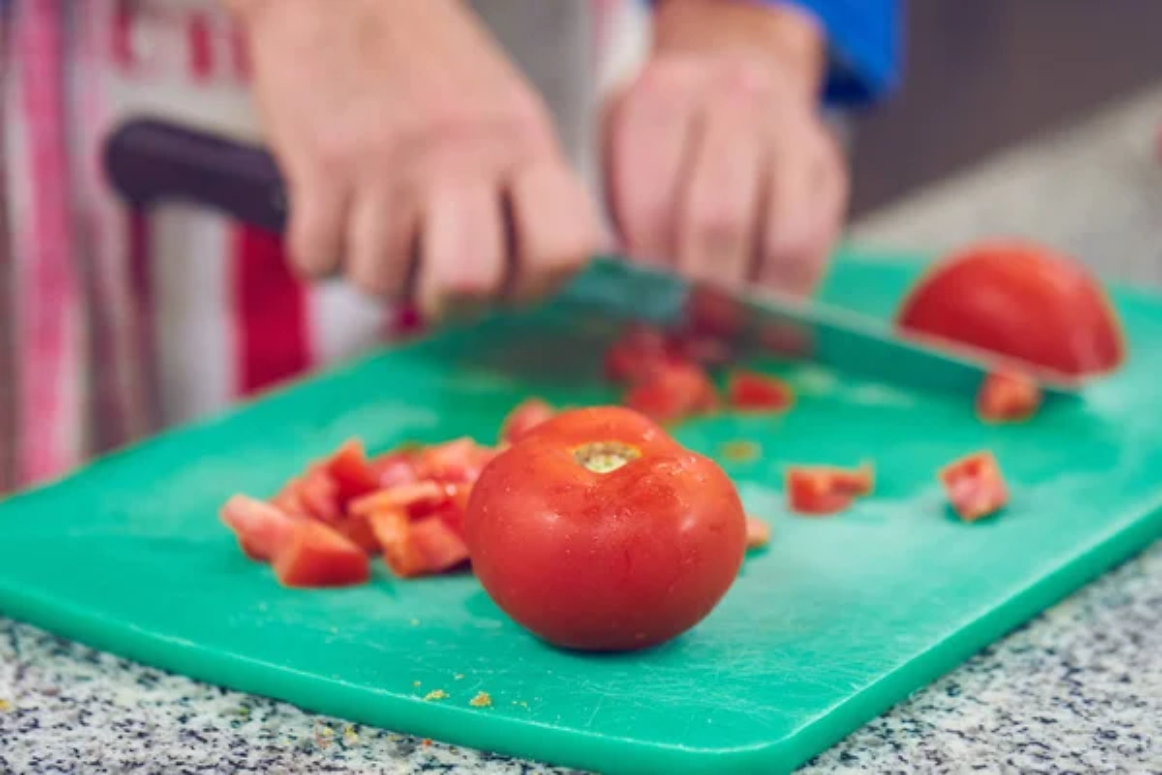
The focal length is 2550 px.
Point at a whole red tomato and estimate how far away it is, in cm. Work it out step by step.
Pixel: (605, 531)
Edges: (467, 516), (744, 549)
Span in pixels = sqrt((744 - 467)^2 + (549 - 516)^2) = 279 px
Real span ≈ 6.8 cm
Depth = focal length * real span / span in pixels = 2550 * 6.8 / 279 = 62.2 cm
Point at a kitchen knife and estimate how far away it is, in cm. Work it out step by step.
Pixel: (647, 289)
Edges: (105, 150), (1073, 390)
Span in pixels = sqrt((1073 - 105)^2 + (390 - 150)^2) = 997 px
Real span ≈ 33.0 cm
Depth = focal length * real span / span in pixels = 2550 * 33.0 / 997 = 84.4 cm
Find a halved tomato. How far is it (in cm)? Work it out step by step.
Pixel: (1019, 307)
Edges: (917, 285), (1120, 330)
Span in pixels = sqrt((1120 - 917)^2 + (330 - 285)^2) = 208 px
Real span ≈ 6.9 cm
Depth = focal length * real span / span in pixels = 2550 * 6.9 / 208 = 84.6 cm
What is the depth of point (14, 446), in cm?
96.3
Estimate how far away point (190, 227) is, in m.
0.94
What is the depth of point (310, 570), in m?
0.67
